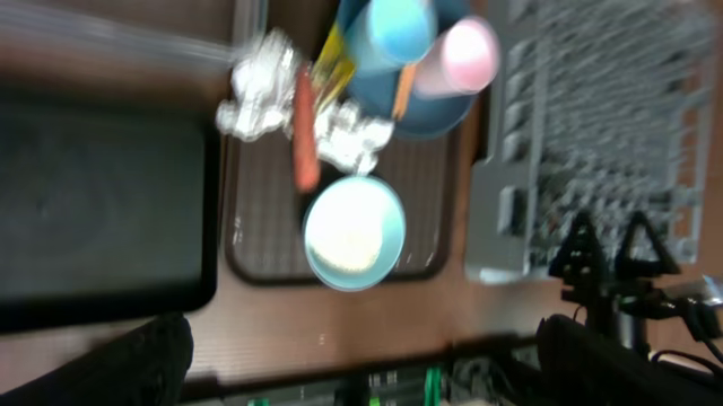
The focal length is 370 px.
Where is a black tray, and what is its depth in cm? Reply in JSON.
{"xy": [109, 165], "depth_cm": 32.2}
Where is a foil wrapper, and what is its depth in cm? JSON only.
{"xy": [353, 135], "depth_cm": 40.3}
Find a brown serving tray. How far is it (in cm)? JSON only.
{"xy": [264, 206], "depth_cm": 39.1}
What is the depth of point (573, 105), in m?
0.572
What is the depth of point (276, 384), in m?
0.408
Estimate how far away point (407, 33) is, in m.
0.379
